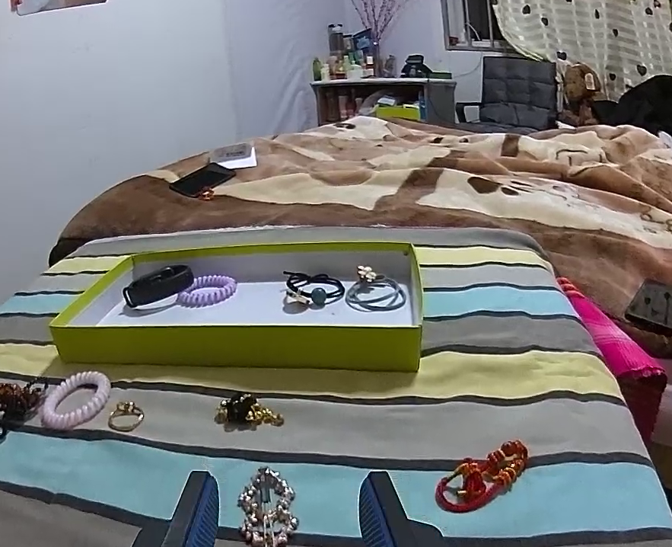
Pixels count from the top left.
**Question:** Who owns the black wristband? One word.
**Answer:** Unknown

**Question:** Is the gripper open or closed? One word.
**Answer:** Open

**Question:** Which has more distance from the camera: the brown blanket seen at (670, 223) or the spot seen at (266, 516)?
**Answer:** The brown blanket, by depth.

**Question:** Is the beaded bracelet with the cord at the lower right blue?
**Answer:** No, it's red.

**Question:** How far away from the viewer does point (52, 444) sit? Report lengths in cm. Roughly is fine.
**Answer:** Maybe 24 cm.

